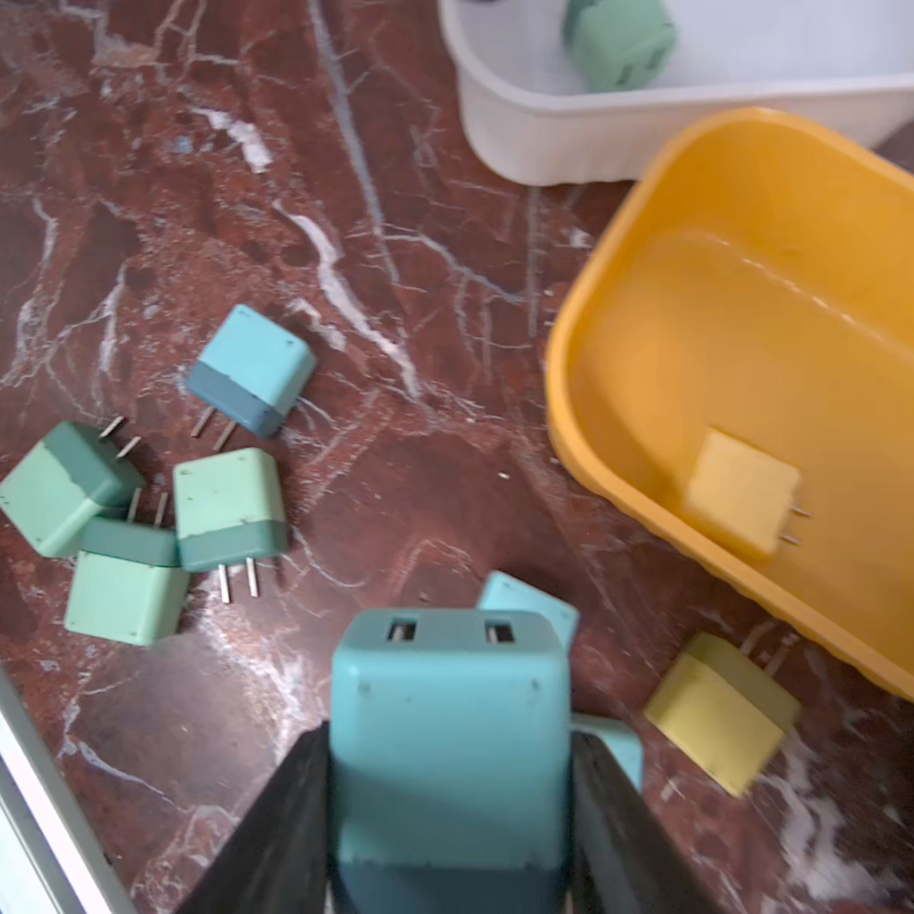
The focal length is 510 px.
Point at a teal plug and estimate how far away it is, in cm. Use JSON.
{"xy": [616, 33], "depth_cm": 25.3}
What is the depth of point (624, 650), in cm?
23.8
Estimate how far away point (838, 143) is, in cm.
20.1
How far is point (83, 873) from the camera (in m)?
0.23
